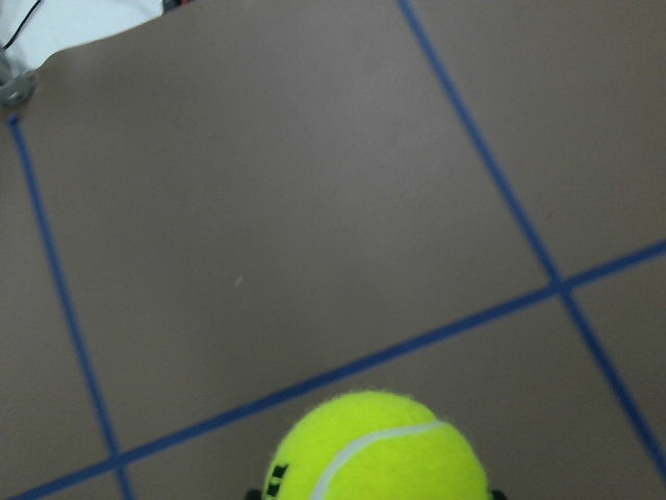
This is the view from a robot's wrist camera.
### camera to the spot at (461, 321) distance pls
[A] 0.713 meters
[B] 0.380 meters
[B]

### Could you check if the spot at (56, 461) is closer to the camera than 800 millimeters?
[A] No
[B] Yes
[B]

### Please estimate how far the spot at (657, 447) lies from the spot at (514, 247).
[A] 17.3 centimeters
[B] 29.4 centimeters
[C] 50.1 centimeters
[A]

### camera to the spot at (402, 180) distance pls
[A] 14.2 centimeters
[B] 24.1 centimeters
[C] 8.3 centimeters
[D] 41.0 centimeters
[D]

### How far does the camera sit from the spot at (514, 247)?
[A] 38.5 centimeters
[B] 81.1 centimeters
[A]

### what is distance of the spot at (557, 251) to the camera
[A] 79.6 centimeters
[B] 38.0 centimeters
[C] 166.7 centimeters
[B]

